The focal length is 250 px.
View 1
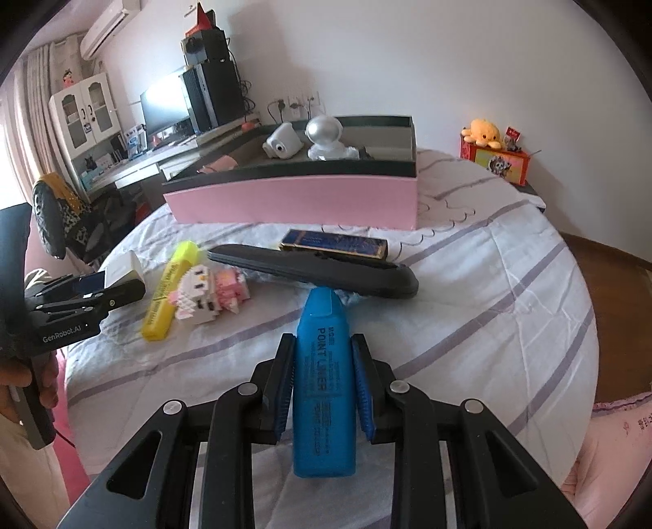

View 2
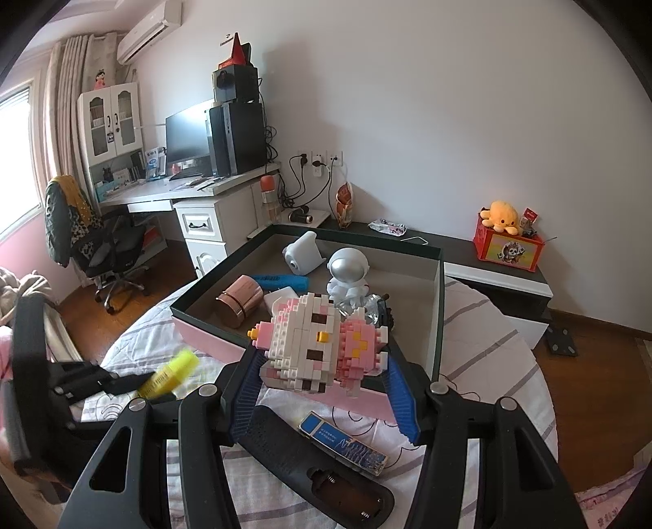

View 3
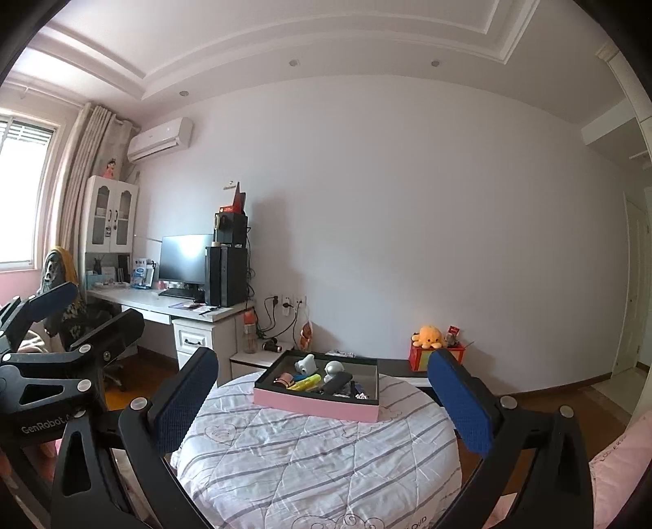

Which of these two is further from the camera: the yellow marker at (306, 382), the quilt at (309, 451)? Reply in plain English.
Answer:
Of the yellow marker at (306, 382) and the quilt at (309, 451), the more remote from the camera is the yellow marker.
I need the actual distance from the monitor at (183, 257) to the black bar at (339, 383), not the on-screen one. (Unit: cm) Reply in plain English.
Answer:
The monitor at (183, 257) and the black bar at (339, 383) sit about 155.9 cm from each other.
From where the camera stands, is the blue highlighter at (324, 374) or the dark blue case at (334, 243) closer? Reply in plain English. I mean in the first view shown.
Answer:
Comparing how far the blue highlighter at (324, 374) and the dark blue case at (334, 243) are from the camera, the nearer is the blue highlighter.
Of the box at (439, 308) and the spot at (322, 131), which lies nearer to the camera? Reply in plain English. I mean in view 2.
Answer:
Between the box at (439, 308) and the spot at (322, 131), the one closer to the camera is the box at (439, 308).
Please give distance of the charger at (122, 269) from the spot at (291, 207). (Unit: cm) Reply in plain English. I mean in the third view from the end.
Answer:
The 3D distance between the charger at (122, 269) and the spot at (291, 207) comes to 16.5 cm.
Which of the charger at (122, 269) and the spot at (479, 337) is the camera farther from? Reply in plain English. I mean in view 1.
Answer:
Comparing the charger at (122, 269) with the spot at (479, 337), the object at greater depth is the charger at (122, 269).
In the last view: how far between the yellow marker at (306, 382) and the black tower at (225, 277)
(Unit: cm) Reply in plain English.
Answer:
In the real scene, the yellow marker at (306, 382) and the black tower at (225, 277) are separated by 100.5 cm, point to point.
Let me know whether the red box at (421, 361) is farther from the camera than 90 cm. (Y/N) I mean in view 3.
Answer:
Y
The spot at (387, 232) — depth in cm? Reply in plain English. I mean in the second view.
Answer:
From the lens, the spot at (387, 232) is about 116.4 cm away.
